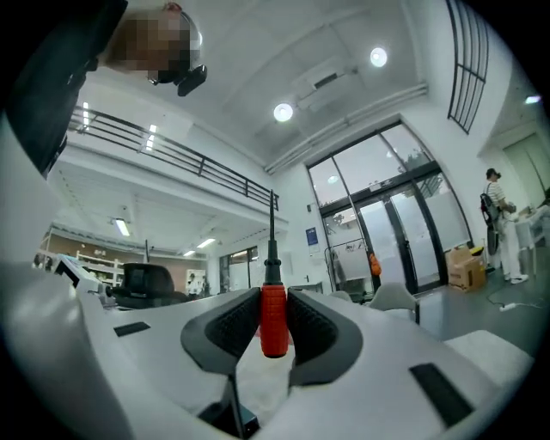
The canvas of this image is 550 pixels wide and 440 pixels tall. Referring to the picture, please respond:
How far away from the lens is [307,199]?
12.405ft

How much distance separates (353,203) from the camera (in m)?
3.16

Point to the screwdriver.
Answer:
[274,324]

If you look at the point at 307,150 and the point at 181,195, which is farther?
the point at 307,150

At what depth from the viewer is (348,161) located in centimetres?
346.3

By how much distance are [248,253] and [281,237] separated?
1834 millimetres

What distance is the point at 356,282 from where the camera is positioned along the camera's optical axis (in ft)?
8.74

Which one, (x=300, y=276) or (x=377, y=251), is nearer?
(x=377, y=251)

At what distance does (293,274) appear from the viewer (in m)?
3.51

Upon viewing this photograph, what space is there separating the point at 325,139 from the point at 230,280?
6707 millimetres

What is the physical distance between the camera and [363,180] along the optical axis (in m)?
3.06

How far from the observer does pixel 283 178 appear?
15.031ft

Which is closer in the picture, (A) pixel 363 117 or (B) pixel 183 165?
(B) pixel 183 165

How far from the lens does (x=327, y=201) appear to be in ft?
11.91

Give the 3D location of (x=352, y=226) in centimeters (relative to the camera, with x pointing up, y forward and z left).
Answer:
(-6.3, 306.3, -200.7)

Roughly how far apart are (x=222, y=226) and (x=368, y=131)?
5.51m

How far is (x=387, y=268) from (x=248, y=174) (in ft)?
14.89

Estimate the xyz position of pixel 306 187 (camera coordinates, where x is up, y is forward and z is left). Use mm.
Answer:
(1127, 3890, -972)
